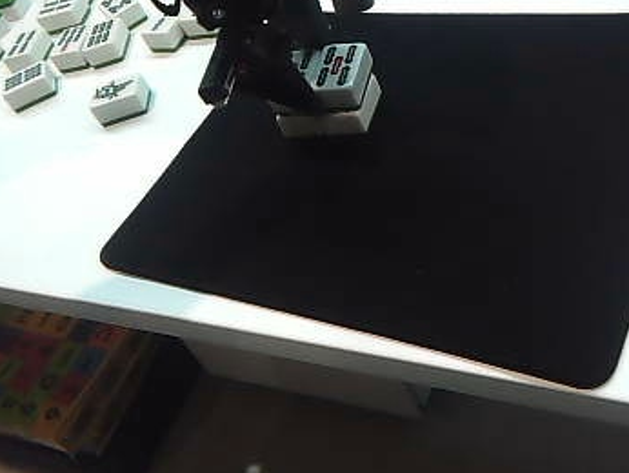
Input: What's the distance to the point at (171, 441) from the camera position? Measure in mm.
Output: Approx. 1342 mm
Input: What's the distance to the point at (331, 261) from the camera position? Measure in mm.
Output: Approx. 510 mm
Input: What's the distance to the point at (548, 250) from the camera position? Measure in mm.
Output: Approx. 452 mm
Input: What's the distance to the point at (408, 304) from the camera position? Measure in mm.
Output: Approx. 466 mm
